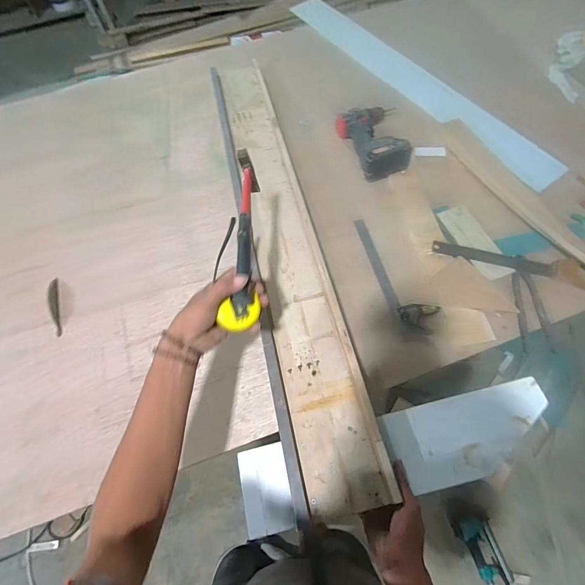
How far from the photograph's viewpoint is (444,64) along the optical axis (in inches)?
61.08

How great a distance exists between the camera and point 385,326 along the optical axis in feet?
2.341

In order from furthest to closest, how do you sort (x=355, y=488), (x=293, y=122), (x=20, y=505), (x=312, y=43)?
1. (x=312, y=43)
2. (x=293, y=122)
3. (x=20, y=505)
4. (x=355, y=488)

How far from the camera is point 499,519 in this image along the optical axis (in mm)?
1265

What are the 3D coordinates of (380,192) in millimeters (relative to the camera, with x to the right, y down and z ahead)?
(237, -270, 882)

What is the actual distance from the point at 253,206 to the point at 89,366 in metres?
0.514

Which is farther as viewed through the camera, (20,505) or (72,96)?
(72,96)

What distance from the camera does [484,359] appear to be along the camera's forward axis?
150.9 cm

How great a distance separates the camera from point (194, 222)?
85.6cm

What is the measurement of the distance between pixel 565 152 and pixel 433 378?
3.230ft

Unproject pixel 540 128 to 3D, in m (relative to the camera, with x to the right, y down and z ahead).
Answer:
(0.865, -0.574, 1.144)

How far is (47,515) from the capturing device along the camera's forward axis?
610mm

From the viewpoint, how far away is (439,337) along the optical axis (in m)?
0.697

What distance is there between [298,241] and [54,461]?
67.0cm

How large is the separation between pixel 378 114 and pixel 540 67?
26.55 inches

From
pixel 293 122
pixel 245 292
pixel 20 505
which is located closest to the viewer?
pixel 245 292

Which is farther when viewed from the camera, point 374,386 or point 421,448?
point 374,386

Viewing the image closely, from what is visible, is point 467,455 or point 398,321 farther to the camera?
point 398,321

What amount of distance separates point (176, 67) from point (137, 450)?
50.67 inches

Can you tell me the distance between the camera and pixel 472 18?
1.426 m

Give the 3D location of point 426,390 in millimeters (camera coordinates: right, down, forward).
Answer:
(611, 446, 1491)

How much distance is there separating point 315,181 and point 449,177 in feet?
1.234

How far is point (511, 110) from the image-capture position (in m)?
1.228
